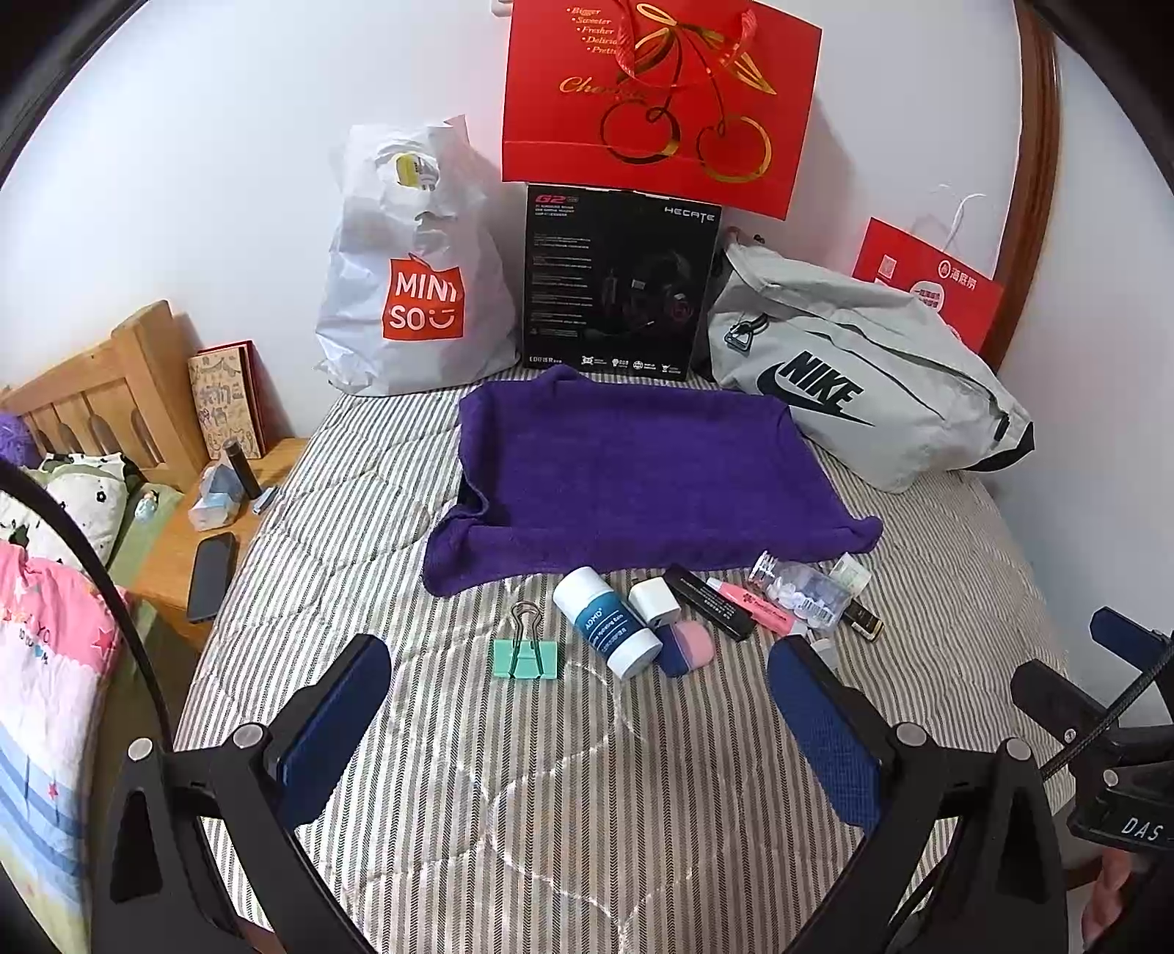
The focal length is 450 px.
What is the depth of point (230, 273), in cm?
48.8
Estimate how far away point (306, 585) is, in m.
0.312
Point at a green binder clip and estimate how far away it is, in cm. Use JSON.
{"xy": [525, 652], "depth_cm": 27.8}
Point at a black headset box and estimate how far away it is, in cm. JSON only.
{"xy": [616, 279], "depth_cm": 45.9}
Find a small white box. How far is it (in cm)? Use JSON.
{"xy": [654, 599], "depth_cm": 30.0}
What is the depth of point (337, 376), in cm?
46.6
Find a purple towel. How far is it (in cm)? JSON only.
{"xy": [638, 470], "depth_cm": 41.9}
